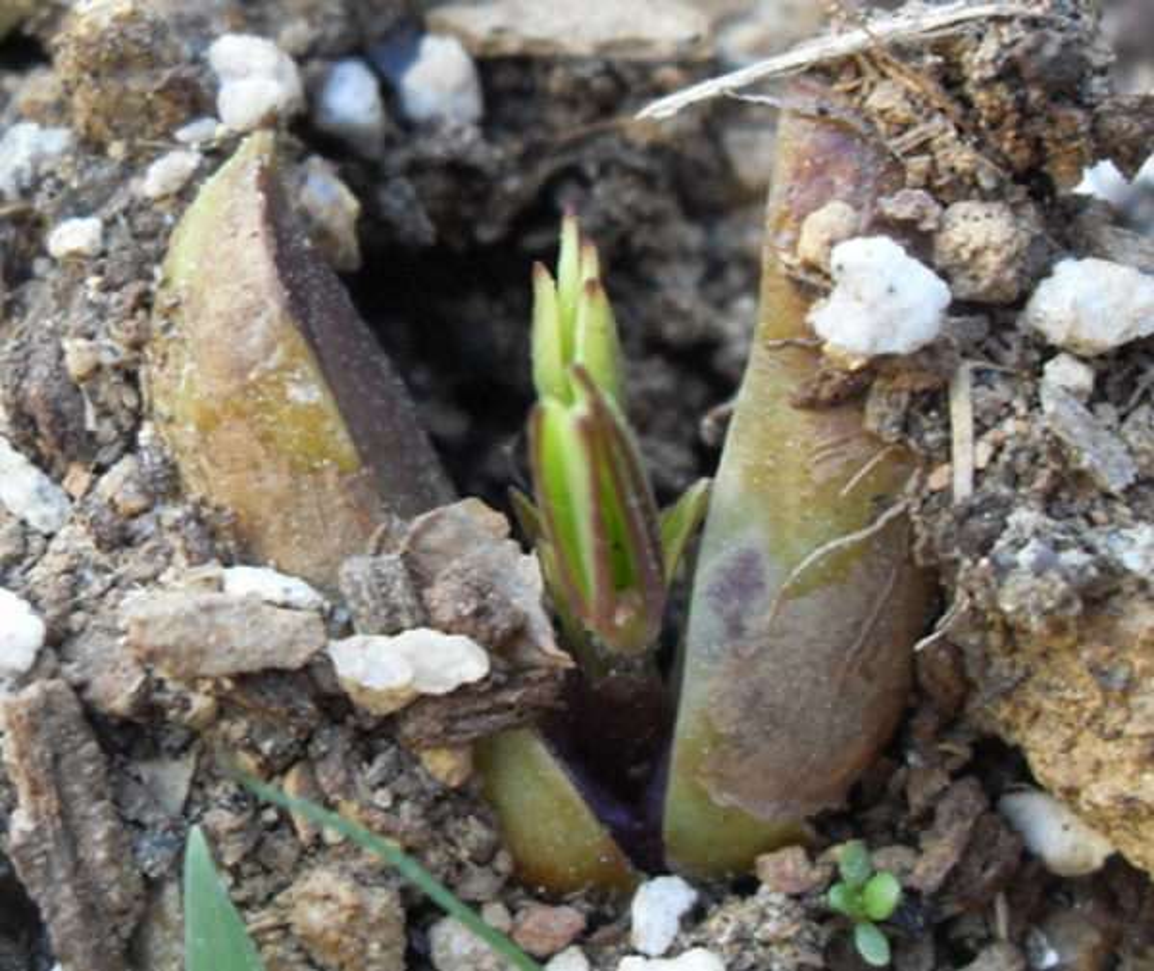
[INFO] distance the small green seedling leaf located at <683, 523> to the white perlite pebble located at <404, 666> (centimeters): 1.8
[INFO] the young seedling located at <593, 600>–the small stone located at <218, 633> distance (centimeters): 1.8
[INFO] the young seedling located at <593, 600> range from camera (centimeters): 9.9
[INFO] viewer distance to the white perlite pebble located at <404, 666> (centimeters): 10.1
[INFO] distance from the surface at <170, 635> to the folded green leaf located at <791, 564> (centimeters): 3.2
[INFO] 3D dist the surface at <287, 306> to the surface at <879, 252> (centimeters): 3.0
